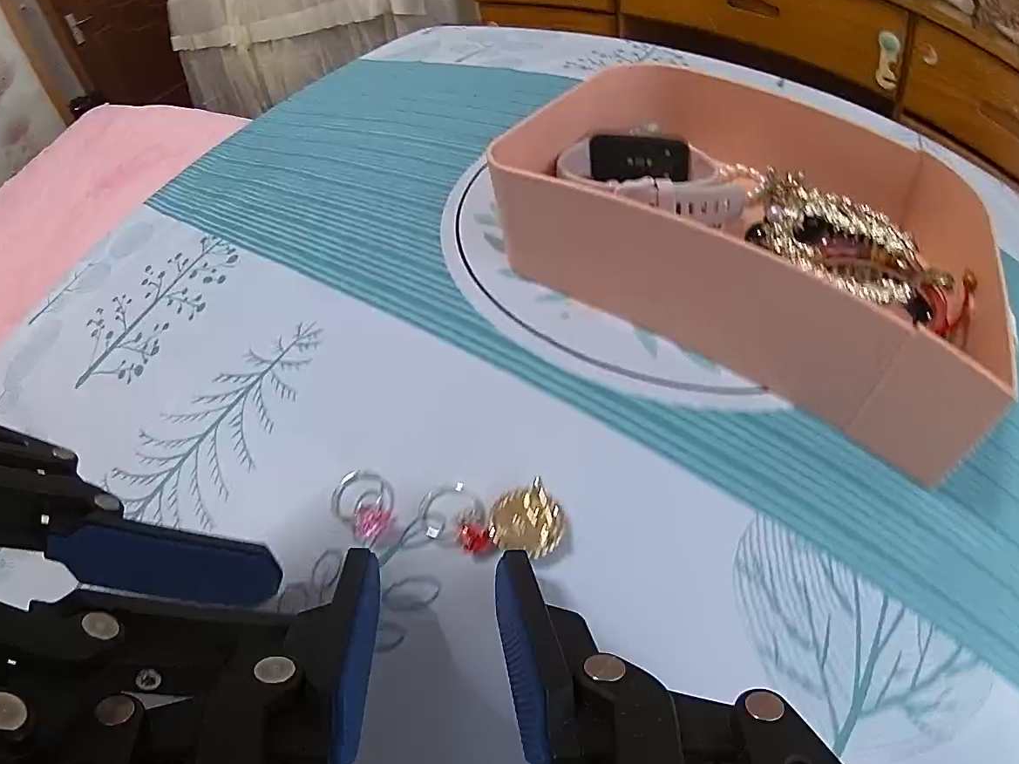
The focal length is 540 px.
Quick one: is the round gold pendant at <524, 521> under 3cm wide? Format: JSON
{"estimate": true}
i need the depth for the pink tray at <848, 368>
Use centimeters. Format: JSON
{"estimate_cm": 11.2}
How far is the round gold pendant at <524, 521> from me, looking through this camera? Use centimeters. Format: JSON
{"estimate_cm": 13.5}
